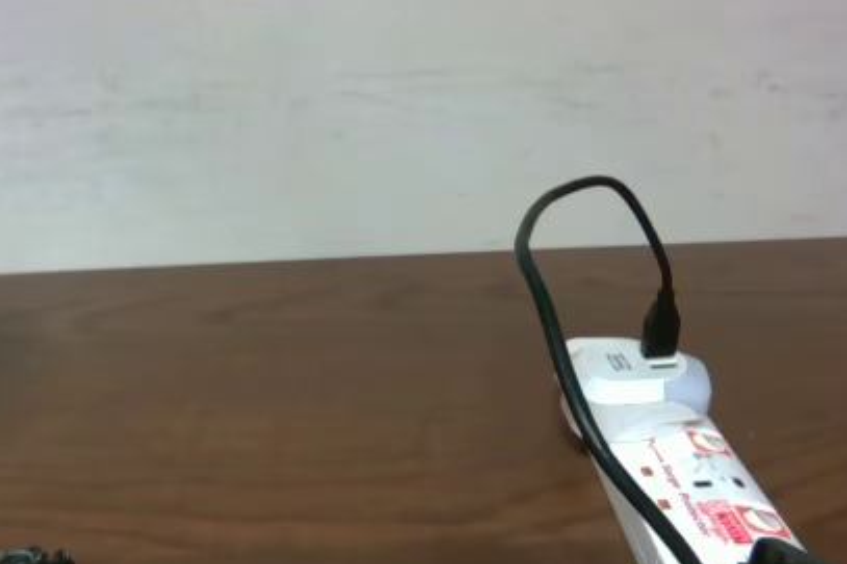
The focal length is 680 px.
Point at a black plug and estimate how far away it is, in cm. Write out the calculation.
Position in the image: (662, 325)
Endpoints: (660, 290), (660, 356)
Span in pixels = 356 - 290 = 66 px
Real span: about 3.4 cm
Depth = focal length * real span / span in pixels = 680 * 3.4 / 66 = 35.0 cm
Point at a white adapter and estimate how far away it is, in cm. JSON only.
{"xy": [648, 392], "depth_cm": 32.6}
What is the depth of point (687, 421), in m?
0.34
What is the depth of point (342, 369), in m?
0.46
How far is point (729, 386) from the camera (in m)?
0.42
